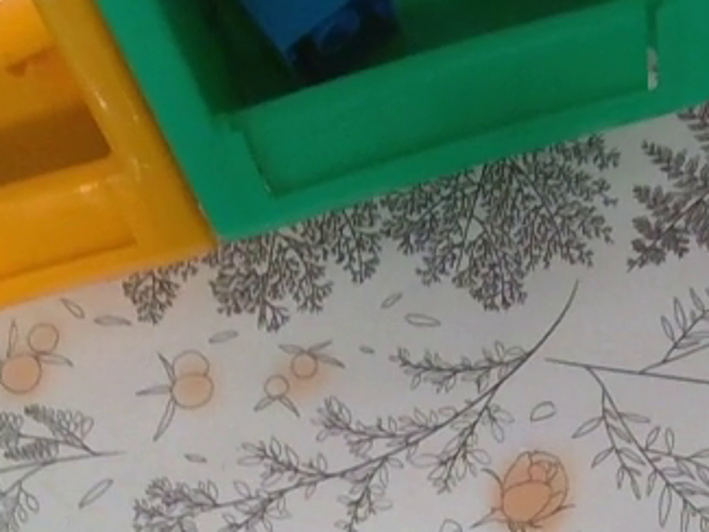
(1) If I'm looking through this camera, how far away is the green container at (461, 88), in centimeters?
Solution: 18.7
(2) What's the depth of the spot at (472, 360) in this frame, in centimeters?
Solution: 21.8
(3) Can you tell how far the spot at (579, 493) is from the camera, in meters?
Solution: 0.207
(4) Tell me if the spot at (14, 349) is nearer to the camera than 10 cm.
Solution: no
